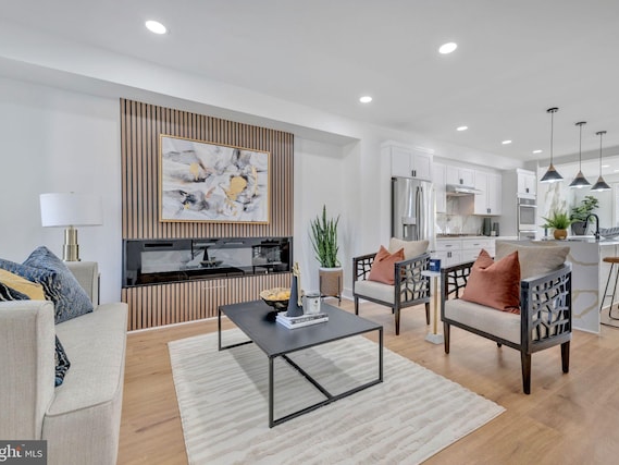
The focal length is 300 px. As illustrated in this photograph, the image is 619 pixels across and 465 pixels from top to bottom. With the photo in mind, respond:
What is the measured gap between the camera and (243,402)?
1.85 metres

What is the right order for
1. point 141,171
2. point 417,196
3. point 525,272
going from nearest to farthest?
point 525,272, point 141,171, point 417,196

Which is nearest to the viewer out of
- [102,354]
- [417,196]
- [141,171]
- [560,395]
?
[102,354]

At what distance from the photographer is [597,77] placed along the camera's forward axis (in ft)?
9.73

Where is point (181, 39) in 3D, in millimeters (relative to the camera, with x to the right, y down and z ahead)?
(-1053, -1588, 2551)

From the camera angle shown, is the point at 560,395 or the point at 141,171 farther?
the point at 141,171

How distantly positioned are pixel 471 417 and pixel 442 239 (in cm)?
385

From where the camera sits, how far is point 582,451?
1.40m

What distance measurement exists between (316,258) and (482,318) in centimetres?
259

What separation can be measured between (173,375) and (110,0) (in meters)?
2.63

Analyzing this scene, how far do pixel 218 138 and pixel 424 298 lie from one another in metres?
2.92

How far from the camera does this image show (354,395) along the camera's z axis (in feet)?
6.19

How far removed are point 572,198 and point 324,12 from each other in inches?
384

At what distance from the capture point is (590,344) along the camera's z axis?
265cm

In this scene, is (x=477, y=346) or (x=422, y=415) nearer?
(x=422, y=415)

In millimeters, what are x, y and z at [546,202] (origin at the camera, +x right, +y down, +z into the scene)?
(5688, -730, 7094)

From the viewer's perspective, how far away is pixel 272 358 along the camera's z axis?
1.58 metres

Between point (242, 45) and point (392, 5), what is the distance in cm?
126

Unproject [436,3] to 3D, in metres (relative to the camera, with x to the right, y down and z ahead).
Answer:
(0.87, -1.56, 2.05)

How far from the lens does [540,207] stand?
6750 millimetres

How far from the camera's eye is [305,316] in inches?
80.8

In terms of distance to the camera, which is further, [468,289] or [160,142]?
[160,142]

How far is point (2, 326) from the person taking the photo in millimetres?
994
